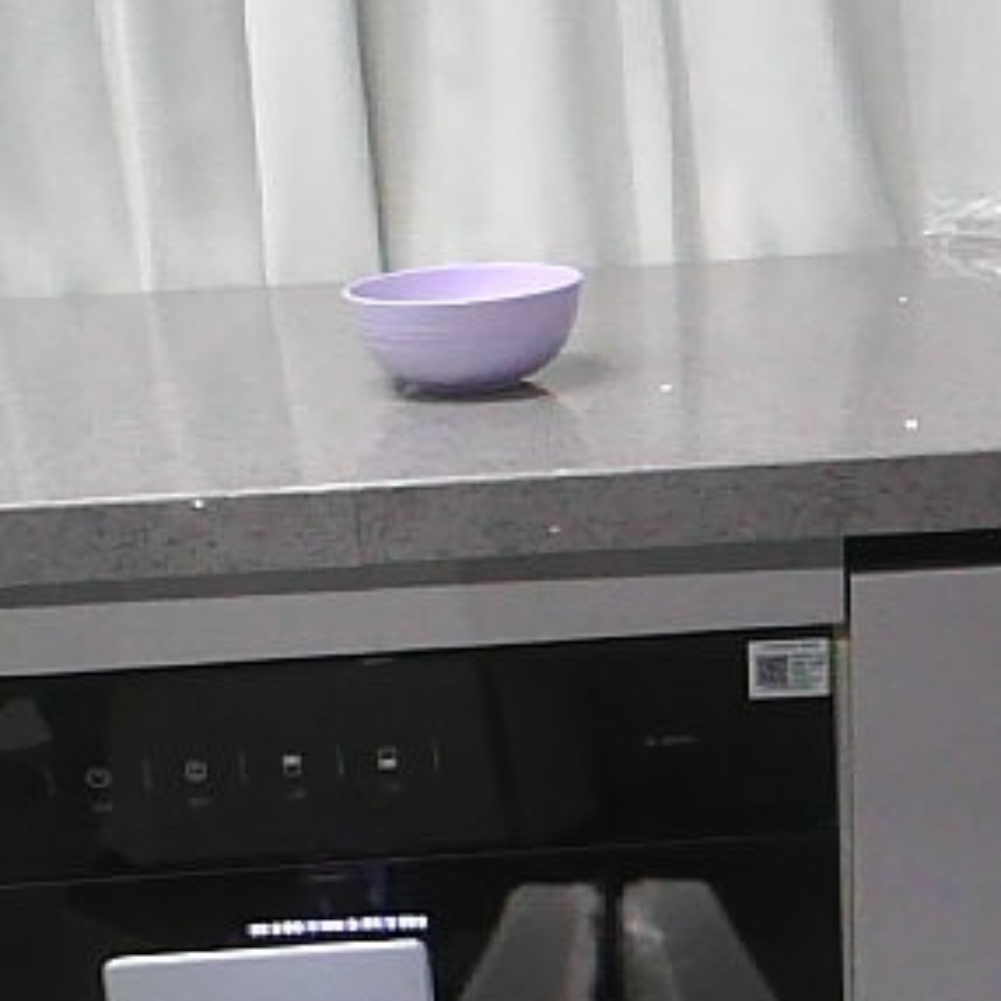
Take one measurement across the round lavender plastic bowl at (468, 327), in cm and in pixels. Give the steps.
True size: about 11.4 cm
Endpoints: (358, 327), (572, 327)
Size in the image = 572 - 358 = 214 px
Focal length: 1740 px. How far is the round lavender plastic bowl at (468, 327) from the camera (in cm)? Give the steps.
Distance from the camera = focal length * true size / size in the image = 1740 * 11.4 / 214 = 92.7 cm
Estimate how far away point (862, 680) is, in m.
0.82
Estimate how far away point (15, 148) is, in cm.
136.4
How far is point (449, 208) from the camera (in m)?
1.39
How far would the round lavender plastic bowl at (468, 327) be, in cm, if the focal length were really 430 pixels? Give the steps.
Distance from the camera = focal length * true size / size in the image = 430 * 11.4 / 214 = 22.9 cm
